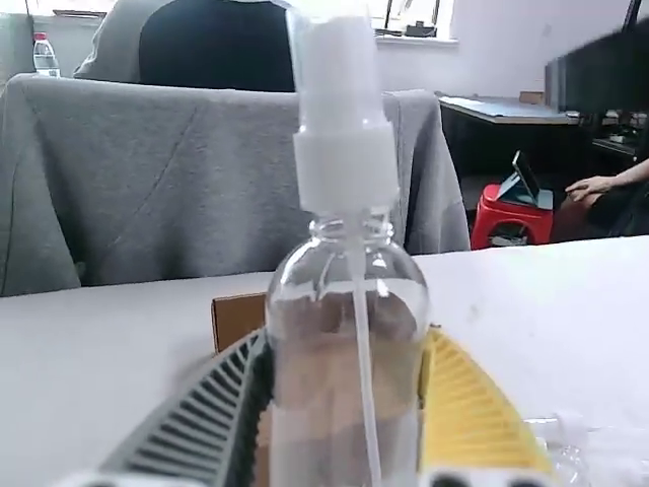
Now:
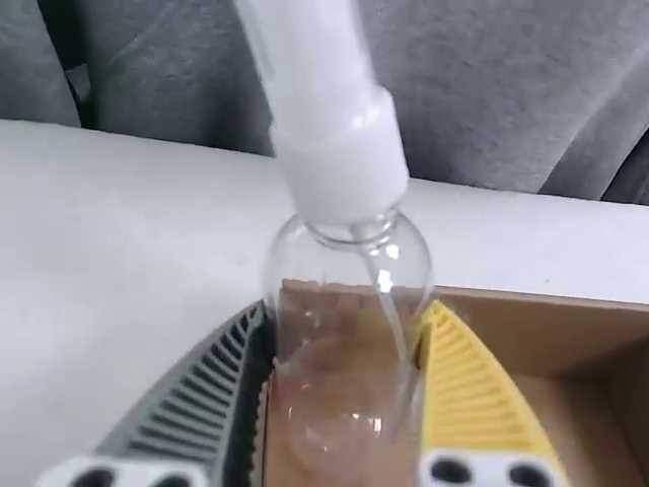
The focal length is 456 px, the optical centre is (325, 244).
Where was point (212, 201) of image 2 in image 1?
[172, 304]
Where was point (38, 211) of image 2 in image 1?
[82, 330]
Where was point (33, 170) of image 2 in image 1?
[73, 314]
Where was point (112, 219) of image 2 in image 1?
[121, 324]
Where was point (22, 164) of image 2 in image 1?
[66, 313]
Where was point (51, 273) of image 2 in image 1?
[99, 352]
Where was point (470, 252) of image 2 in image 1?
hidden
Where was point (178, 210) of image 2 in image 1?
[155, 312]
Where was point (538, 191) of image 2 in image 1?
hidden
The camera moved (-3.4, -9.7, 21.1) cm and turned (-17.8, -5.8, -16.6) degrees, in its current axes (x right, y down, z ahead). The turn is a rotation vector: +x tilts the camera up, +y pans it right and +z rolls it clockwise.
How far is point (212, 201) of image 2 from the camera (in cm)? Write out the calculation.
Same point in image 1: (172, 304)
Lens distortion: small
Without the rotation = (172, 304) rotated by (17.8, 5.8, 16.6) degrees = (229, 124)
Shift in y = 124 − 201 = -77 px
Pixels from centre = 124 − 244 = -120 px
Depth = (focal length × move down − pixels from centre × move ahead) ÷ shift = (456 × (-9.7) − (-120) × 21.1) ÷ (-77) = (-4423.2 − (-2532)) ÷ (-77) = -1891.2 ÷ (-77) = 24.6 cm
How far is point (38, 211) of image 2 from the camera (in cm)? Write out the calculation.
Same point in image 1: (82, 330)
Lens distortion: small
Without the rotation = (82, 330) rotated by (17.8, 5.8, 16.6) degrees = (142, 124)
Shift in x = 142 − 38 = 104 px
Pixels from centre = 142 − 325 = -183 px
Depth = (focal length × move right − pixels from centre × move ahead) ÷ shift = (456 × (-3.4) − (-183) × 21.1) ÷ 104 = (-1550.4 − (-3861.3)) ÷ 104 = 2310.9 ÷ 104 = 22.2 cm
